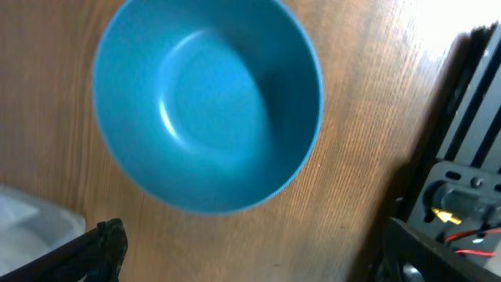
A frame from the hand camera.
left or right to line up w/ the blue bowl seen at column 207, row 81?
Hmm, left.
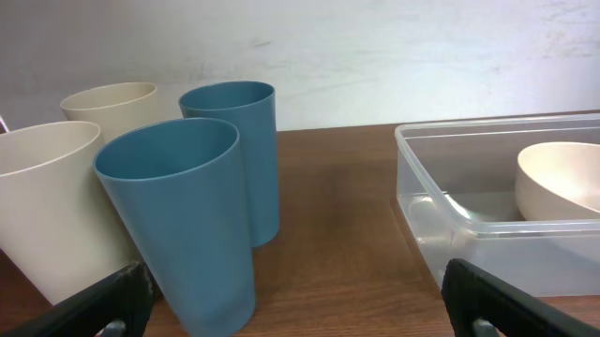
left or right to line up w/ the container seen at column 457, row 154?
Hmm, right.
